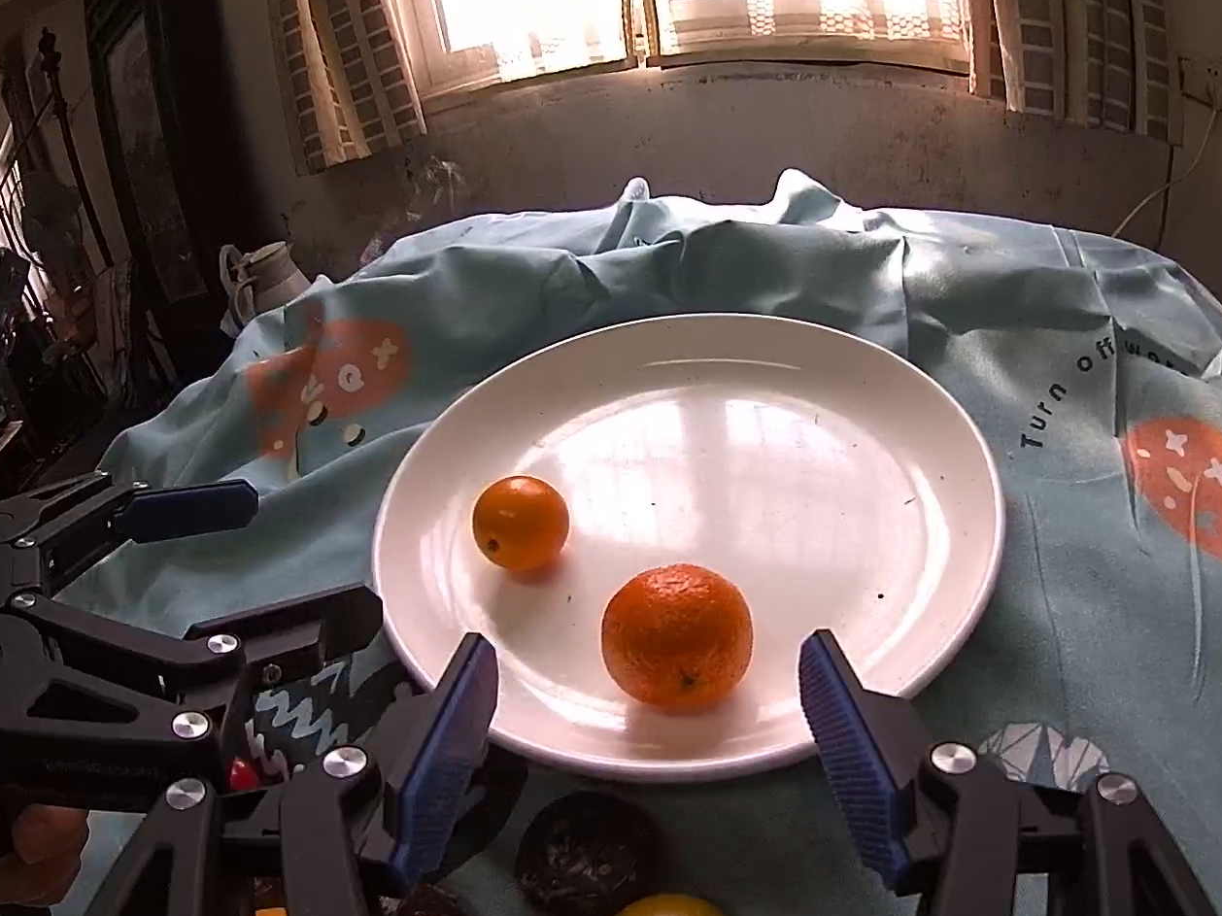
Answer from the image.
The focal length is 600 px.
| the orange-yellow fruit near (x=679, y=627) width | 0.04 m |
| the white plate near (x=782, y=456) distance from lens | 0.27 m |
